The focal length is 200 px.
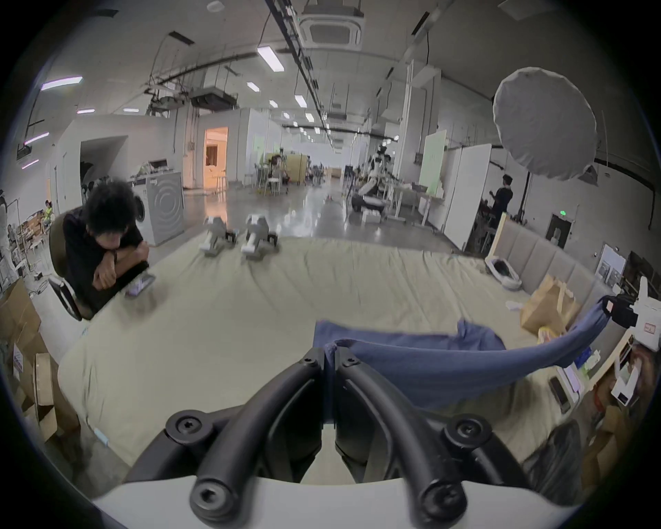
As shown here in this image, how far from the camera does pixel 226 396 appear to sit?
288mm

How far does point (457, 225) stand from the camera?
2825 millimetres

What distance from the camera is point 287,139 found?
6.21 m

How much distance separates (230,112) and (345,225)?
5980 mm

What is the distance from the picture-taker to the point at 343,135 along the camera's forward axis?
6.03m

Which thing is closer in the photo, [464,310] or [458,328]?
[458,328]

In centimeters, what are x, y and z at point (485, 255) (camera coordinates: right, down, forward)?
(282.0, -18.0, 281.8)

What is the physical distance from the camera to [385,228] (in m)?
3.25

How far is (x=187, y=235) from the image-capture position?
80.31 inches

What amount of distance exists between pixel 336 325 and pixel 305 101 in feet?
25.68

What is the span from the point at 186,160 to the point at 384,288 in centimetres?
752.5

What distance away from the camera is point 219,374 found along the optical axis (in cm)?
32.7

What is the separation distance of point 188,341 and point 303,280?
16.90 inches

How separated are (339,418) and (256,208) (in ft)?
13.88

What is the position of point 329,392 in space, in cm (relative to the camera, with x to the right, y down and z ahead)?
(-0.1, 6.6, 8.8)

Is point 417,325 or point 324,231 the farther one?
point 324,231

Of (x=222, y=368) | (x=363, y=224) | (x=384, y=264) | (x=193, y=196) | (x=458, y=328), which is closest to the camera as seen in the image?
(x=222, y=368)

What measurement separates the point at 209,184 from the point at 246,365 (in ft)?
24.18

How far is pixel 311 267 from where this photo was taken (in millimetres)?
781

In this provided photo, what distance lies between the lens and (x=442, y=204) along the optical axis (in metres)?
3.42

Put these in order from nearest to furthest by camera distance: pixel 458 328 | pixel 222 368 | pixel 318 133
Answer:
pixel 222 368 → pixel 458 328 → pixel 318 133

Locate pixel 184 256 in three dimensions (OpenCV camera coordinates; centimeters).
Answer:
(-67.4, -4.4, 73.7)

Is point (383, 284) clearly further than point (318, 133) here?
No
